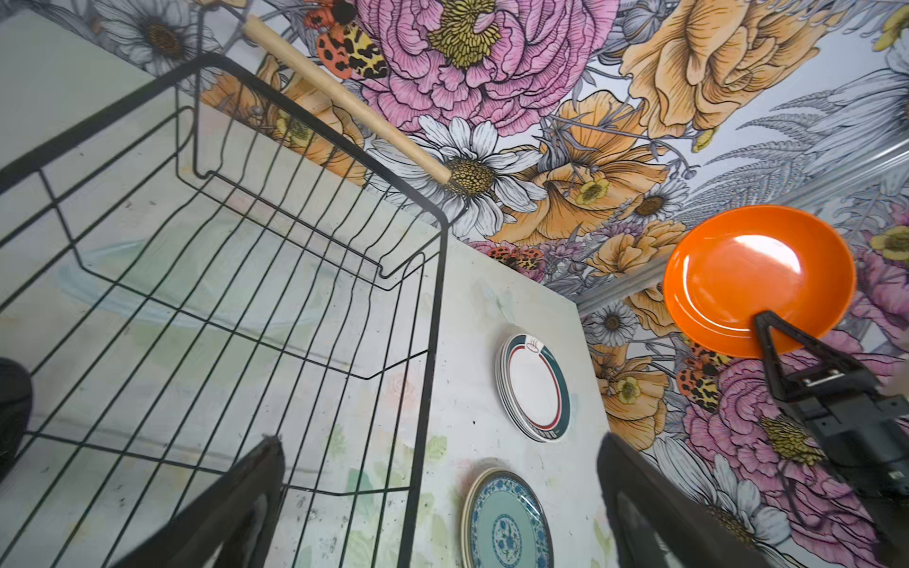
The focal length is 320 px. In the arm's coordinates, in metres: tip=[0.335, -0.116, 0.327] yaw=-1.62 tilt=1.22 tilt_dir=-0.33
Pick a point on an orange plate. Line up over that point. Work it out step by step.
Orange plate: pixel (762, 257)
Going straight down, the gripper lands at: (232, 515)
Error right in the picture: about 0.360 m
Error up in the picture: about 0.197 m
Picture right, in the arm's axes = (cos(yaw), sin(yaw)) = (cos(-1.62), sin(-1.62)) = (-0.049, -0.999)
Picture up, in the arm's axes = (-sin(yaw), cos(yaw)) = (0.999, -0.049)
Move = error right * picture right + error up * picture up = 0.360 * (-0.049, -0.999) + 0.197 * (0.999, -0.049) = (0.179, -0.369) m
Goal = tip + move = (0.335, -0.116) + (0.179, -0.369) = (0.514, -0.485) m
Distance to move = sqrt(0.179^2 + (-0.369)^2) = 0.410 m
Lined up to begin with (within 0.02 m)? 0.410 >= 0.02, so no
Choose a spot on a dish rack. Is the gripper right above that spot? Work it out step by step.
Dish rack: pixel (222, 280)
Going straight down, the gripper lands at: (232, 515)
Error right in the picture: about -0.084 m
Error up in the picture: about 0.206 m
Picture right, in the arm's axes = (cos(yaw), sin(yaw)) = (cos(-1.62), sin(-1.62)) = (-0.049, -0.999)
Picture up, in the arm's axes = (-sin(yaw), cos(yaw)) = (0.999, -0.049)
Move = error right * picture right + error up * picture up = -0.084 * (-0.049, -0.999) + 0.206 * (0.999, -0.049) = (0.210, 0.074) m
Goal = tip + move = (0.335, -0.116) + (0.210, 0.074) = (0.545, -0.042) m
Distance to move = sqrt(0.210^2 + 0.074^2) = 0.223 m
Lined up (within 0.02 m)? 0.223 >= 0.02, so no
